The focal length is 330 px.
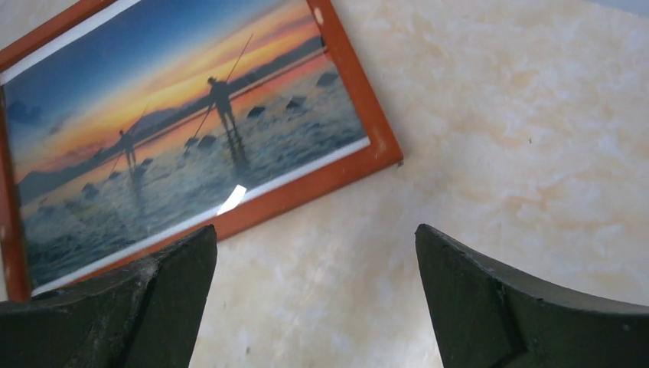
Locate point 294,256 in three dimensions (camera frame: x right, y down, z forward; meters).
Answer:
(-0.027, 0.063, 0.298)

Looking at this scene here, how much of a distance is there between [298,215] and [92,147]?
0.249 m

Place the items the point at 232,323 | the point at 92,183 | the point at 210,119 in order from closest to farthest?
the point at 232,323 → the point at 210,119 → the point at 92,183

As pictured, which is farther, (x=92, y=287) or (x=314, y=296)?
(x=314, y=296)

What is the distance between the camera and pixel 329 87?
0.303m

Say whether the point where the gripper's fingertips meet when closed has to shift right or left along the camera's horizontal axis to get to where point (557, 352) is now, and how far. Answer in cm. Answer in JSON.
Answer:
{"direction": "right", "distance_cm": 4.7}

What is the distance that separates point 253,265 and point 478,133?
8.99 inches

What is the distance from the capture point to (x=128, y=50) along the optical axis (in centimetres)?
36.9

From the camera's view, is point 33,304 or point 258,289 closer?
point 33,304

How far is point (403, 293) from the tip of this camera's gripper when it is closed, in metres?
0.155

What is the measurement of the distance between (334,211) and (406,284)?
8.7 cm

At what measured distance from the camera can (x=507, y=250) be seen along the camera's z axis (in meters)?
0.257

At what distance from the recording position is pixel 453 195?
27.3 cm

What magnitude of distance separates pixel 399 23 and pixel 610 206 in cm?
22.9

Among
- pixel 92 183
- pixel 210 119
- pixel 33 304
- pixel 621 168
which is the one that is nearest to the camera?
pixel 33 304

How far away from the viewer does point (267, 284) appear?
11.80 inches

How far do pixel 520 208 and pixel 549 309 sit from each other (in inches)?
8.87

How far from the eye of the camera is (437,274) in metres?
0.121

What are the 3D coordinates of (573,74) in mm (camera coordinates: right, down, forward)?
(200, -90, 263)

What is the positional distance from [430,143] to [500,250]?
102 mm

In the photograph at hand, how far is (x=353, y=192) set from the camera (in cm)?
29.3

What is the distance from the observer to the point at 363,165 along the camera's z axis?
11.10 inches

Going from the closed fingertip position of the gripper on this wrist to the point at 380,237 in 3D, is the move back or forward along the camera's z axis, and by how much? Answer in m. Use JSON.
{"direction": "forward", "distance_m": 0.133}

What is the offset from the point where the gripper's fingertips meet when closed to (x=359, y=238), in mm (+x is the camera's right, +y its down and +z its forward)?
(34, 25, 137)

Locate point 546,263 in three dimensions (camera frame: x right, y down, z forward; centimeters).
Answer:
(16.8, 5.8, 24.9)

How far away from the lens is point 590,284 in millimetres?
240

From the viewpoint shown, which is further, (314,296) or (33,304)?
(314,296)
